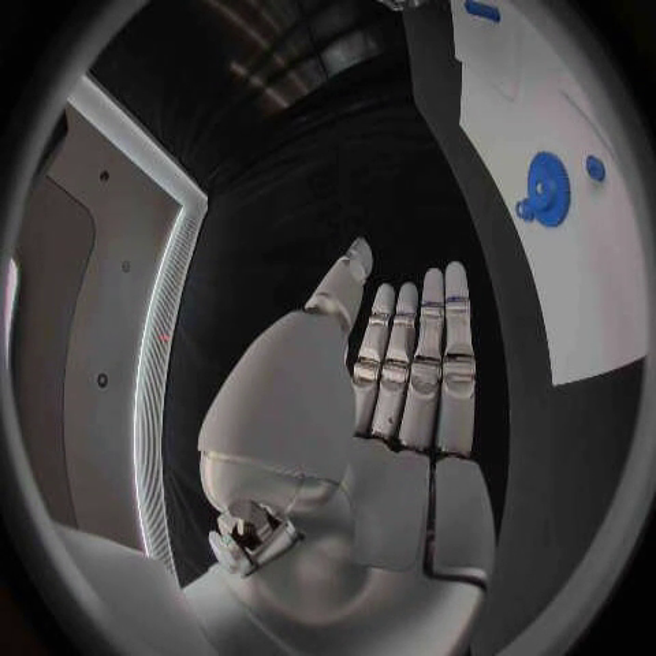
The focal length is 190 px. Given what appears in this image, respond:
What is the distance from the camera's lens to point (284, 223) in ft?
3.125

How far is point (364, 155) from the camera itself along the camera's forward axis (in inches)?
32.61

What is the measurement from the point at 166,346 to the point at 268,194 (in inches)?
50.47

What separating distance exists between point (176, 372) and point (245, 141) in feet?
5.211

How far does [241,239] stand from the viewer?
1.096m

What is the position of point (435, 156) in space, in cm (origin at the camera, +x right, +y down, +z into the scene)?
(51.2, -66.8, 67.1)

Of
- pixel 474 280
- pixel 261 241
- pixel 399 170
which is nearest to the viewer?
pixel 474 280

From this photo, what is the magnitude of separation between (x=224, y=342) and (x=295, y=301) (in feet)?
1.689

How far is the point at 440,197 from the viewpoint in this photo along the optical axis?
64.1 centimetres

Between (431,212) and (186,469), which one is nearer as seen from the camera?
(431,212)

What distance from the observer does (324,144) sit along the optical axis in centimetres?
95.9

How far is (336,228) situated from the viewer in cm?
81.4

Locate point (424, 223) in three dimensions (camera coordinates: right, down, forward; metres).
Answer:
(0.386, -0.343, 0.658)

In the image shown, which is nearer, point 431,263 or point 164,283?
point 431,263

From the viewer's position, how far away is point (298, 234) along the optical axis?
0.898 m

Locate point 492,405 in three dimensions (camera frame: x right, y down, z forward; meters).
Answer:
(0.514, 0.193, 0.434)

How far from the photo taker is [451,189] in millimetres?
625

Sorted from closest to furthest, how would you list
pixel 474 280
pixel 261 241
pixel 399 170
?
pixel 474 280 → pixel 399 170 → pixel 261 241

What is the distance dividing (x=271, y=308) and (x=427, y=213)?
78.5 centimetres

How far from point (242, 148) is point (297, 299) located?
1.271 meters

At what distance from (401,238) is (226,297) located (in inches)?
39.73

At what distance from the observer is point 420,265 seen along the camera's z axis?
643mm

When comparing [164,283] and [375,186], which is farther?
[164,283]
